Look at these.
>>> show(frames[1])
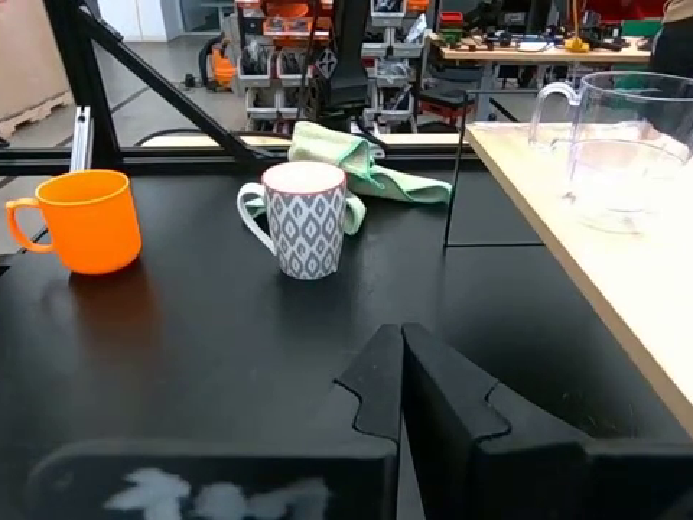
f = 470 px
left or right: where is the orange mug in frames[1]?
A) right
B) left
B)

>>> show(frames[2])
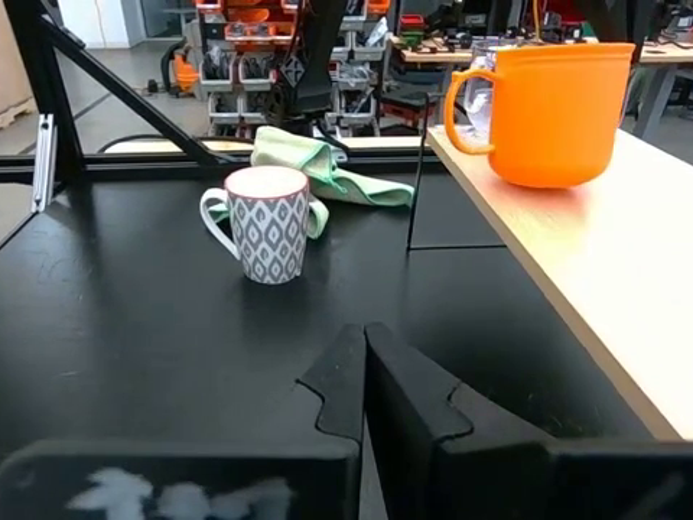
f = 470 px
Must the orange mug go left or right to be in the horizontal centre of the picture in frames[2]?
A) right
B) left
B)

